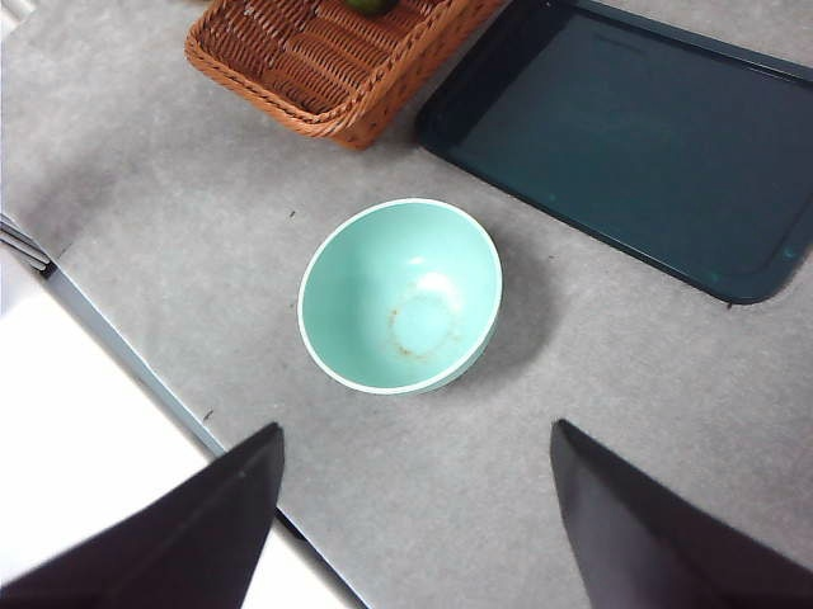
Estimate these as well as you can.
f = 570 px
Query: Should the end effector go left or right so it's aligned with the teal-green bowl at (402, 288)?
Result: left
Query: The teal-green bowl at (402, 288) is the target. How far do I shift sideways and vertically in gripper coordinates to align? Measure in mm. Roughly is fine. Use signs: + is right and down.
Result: -10, 57
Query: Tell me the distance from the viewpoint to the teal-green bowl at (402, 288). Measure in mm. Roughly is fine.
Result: 381
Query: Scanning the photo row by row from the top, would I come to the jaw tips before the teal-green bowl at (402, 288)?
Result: no
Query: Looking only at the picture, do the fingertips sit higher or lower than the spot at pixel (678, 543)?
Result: higher
